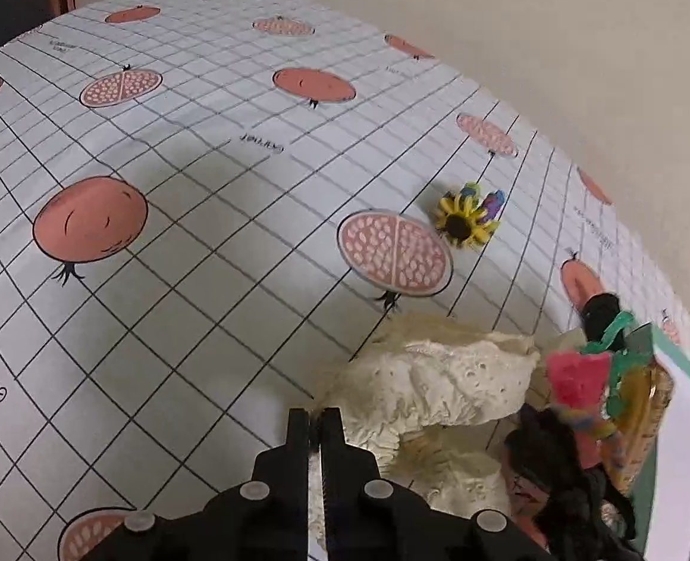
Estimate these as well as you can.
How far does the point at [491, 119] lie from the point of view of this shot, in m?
Approximately 0.356m.
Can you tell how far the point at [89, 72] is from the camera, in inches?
Approximately 9.1in.
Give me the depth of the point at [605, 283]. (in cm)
Approximately 28.1cm.
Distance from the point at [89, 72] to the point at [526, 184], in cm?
Approximately 41.1cm.
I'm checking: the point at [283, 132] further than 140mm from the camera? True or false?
True.
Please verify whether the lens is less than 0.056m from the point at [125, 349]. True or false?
False.
